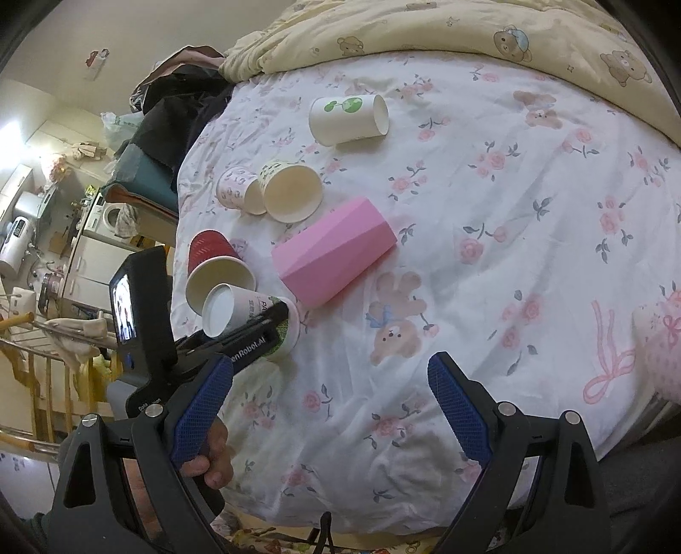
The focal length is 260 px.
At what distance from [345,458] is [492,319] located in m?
0.16

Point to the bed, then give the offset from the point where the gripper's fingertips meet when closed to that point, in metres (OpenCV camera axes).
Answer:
[490, 179], offset (0.140, -0.128, 0.058)

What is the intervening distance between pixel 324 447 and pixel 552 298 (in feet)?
0.71

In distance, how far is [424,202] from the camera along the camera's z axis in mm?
224

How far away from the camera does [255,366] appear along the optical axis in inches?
11.08

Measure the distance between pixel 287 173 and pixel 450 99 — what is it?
0.21 m

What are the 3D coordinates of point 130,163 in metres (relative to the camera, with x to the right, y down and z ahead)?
(-0.511, -0.308, 0.473)

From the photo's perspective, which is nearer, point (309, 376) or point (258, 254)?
point (309, 376)

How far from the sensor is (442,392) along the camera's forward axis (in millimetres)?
97

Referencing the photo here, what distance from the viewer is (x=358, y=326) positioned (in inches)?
8.90

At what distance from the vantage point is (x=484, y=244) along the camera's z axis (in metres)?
0.18

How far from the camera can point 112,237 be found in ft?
6.53

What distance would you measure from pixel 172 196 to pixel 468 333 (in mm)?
708

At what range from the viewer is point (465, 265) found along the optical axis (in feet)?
0.62

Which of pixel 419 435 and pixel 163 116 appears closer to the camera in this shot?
pixel 419 435

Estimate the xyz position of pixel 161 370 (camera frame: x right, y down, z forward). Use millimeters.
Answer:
(-99, 51, 125)

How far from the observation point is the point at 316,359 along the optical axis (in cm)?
24.5

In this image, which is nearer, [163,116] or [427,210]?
[427,210]
